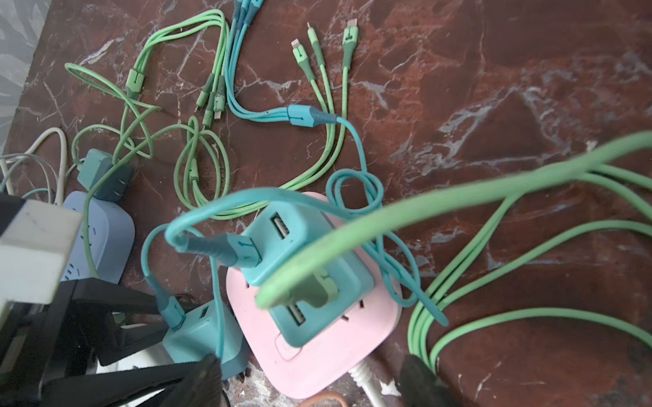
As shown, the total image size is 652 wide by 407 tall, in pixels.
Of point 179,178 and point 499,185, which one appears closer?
point 499,185

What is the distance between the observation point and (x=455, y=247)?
0.164 m

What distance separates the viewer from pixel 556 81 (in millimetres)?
162

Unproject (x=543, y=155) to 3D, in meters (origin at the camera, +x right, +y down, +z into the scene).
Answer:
(0.119, -0.024, 0.158)

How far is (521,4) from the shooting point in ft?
0.579

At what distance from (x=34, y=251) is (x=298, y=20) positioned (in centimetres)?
23.9

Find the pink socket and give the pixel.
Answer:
(319, 345)

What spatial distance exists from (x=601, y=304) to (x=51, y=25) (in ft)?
2.526

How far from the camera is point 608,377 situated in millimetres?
132

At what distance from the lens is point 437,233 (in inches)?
6.65

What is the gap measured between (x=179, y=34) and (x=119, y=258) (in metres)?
0.238

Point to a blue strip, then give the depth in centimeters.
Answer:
(102,238), 24.4 centimeters

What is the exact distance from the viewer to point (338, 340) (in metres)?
0.148

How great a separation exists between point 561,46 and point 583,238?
102 millimetres

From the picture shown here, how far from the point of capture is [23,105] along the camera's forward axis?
1.438 feet

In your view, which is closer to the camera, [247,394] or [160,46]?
[247,394]

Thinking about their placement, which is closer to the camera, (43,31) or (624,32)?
(624,32)

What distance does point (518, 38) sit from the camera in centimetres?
17.4

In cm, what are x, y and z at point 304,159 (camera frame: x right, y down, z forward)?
(-1.8, -3.2, 21.2)
